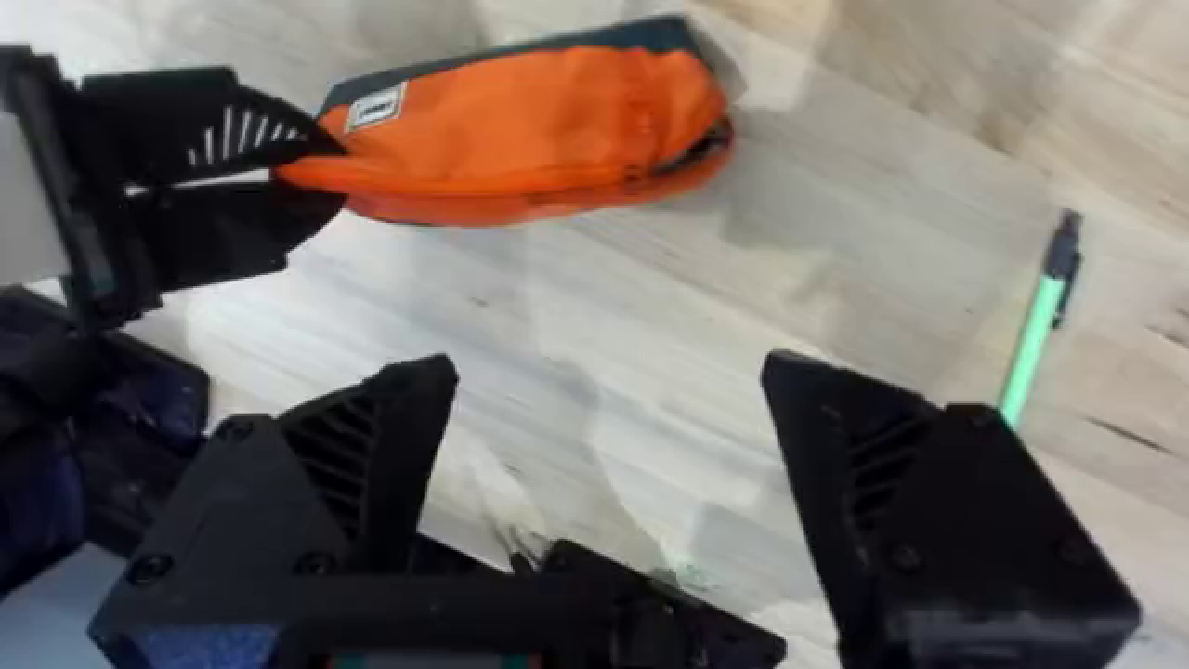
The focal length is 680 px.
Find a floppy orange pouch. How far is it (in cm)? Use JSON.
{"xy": [567, 123], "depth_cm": 27.8}
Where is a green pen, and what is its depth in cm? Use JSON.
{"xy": [1063, 259], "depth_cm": 33.7}
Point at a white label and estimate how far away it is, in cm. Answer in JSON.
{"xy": [378, 108], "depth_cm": 33.7}
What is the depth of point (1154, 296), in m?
0.344
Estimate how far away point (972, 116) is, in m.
0.321
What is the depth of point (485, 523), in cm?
54.1
